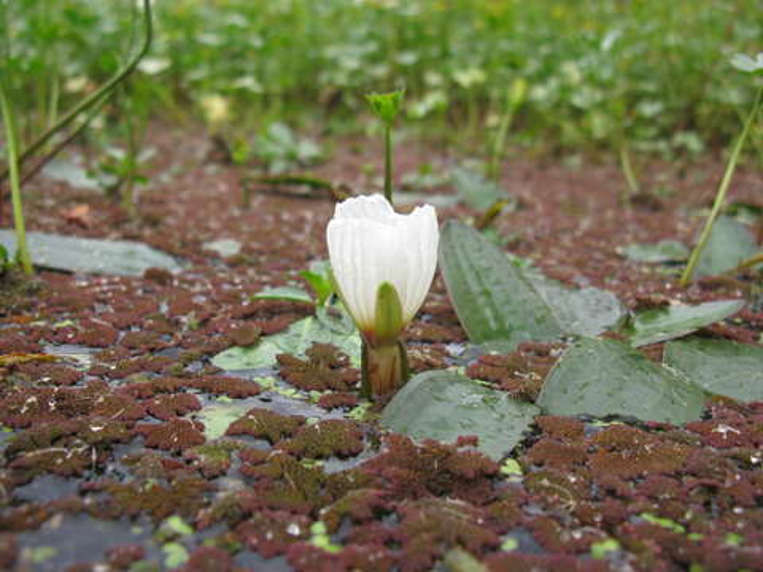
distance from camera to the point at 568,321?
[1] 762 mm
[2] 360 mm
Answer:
2
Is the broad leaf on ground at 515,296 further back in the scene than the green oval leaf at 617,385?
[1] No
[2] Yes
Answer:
2
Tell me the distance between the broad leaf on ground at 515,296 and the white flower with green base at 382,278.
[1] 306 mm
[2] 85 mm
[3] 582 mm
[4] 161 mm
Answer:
2
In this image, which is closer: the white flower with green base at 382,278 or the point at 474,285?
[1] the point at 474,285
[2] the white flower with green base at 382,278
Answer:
2
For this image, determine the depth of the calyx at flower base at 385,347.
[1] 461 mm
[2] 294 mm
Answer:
2
